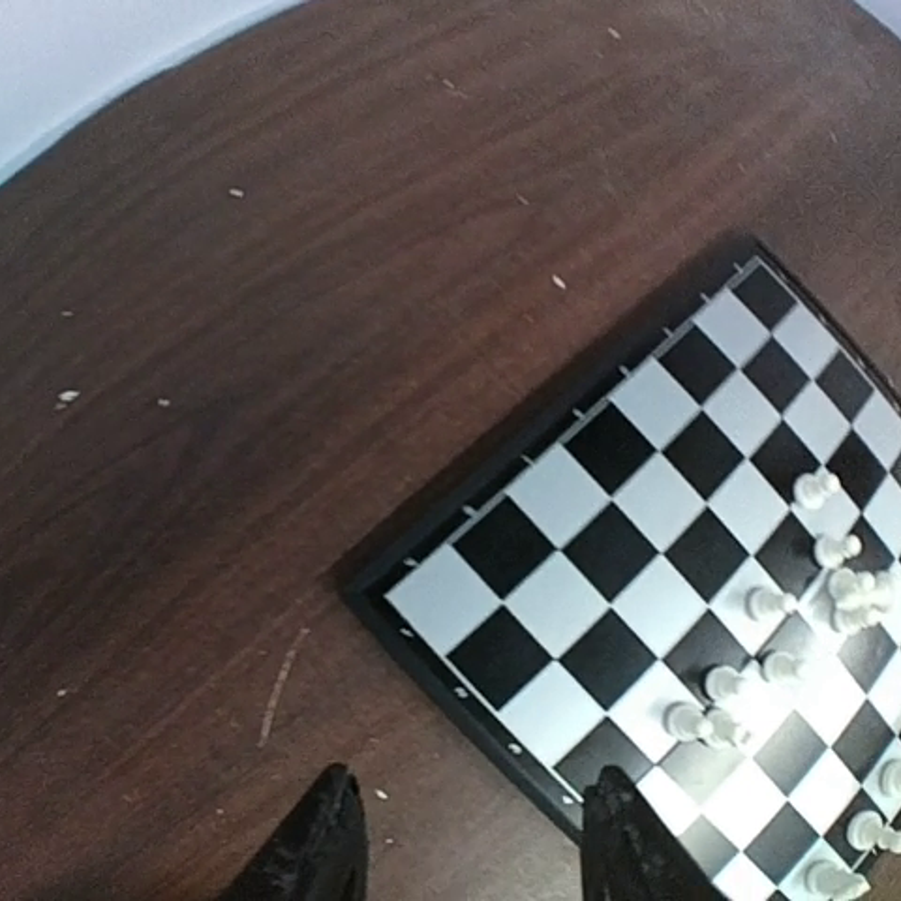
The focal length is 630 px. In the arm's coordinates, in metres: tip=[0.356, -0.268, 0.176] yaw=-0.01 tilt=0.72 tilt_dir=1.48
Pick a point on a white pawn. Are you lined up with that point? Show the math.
White pawn: pixel (832, 552)
Going straight down, the gripper lands at: (446, 713)
Gap right in the image ≈ 0.174 m
Gap up in the image ≈ 0.062 m
Image right, in the arm's axes = (cos(yaw), sin(yaw)) = (cos(-0.01), sin(-0.01)) = (1.000, -0.010)
Image up, in the arm's axes = (-sin(yaw), cos(yaw)) = (0.010, 1.000)
Move = gap right * image right + gap up * image up = 0.174 * (1.000, -0.010) + 0.062 * (0.010, 1.000) = (0.175, 0.060) m
Target = tip + move = (0.356, -0.268) + (0.175, 0.060) = (0.531, -0.208) m
Length of the move = sqrt(0.175^2 + 0.060^2) = 0.185 m
Lined up (within 0.02 m)? 0.185 >= 0.02, so no
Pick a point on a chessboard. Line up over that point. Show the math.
Chessboard: pixel (560, 601)
Going straight down, the gripper lands at: (446, 713)
Gap right in the image ≈ 0.046 m
Gap up in the image ≈ 0.044 m
Image right, in the arm's axes = (cos(yaw), sin(yaw)) = (cos(-0.01), sin(-0.01)) = (1.000, -0.010)
Image up, in the arm's axes = (-sin(yaw), cos(yaw)) = (0.010, 1.000)
Move = gap right * image right + gap up * image up = 0.046 * (1.000, -0.010) + 0.044 * (0.010, 1.000) = (0.046, 0.044) m
Target = tip + move = (0.356, -0.268) + (0.046, 0.044) = (0.402, -0.224) m
Length of the move = sqrt(0.046^2 + 0.044^2) = 0.064 m
Lined up already (within 0.02 m)? 0.064 >= 0.02, so no
